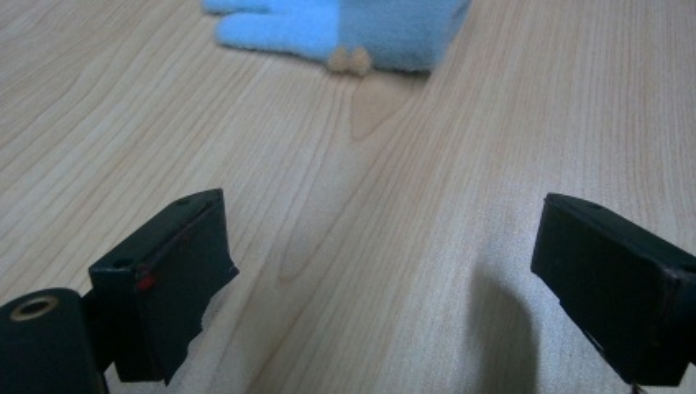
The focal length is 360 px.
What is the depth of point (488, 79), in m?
0.150
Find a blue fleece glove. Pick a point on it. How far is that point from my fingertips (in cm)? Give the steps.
Where the fingertips would meet: at (378, 220), depth ≈ 11.4 cm
Blue fleece glove: at (357, 35), depth ≈ 14.8 cm
Ahead = object depth - fingertip depth = 14.8 - 11.4 = 3.4 cm
Right of the fingertips ≈ -0.6 cm
Down from the fingertips ≈ -7.5 cm
Distance = √(ahead² + right² + down²) = √(3.4² + (-0.6)² + (-7.5)²) = 8.3 cm
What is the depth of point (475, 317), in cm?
10.1
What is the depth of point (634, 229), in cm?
7.0
